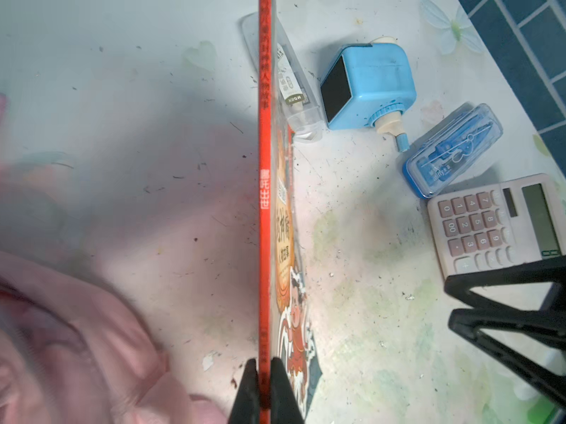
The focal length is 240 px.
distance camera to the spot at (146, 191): 21.7 cm
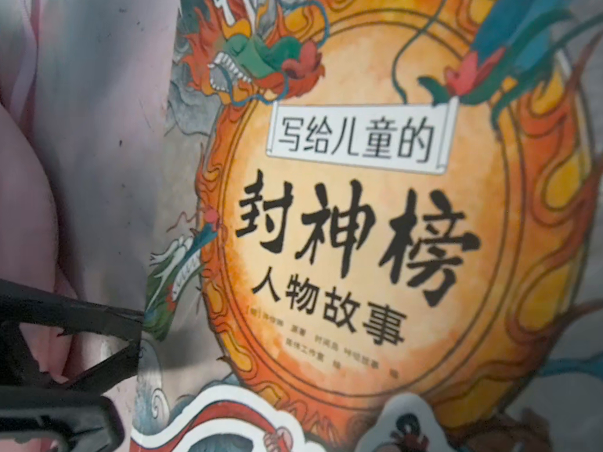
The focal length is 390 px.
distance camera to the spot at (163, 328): 15.1 cm
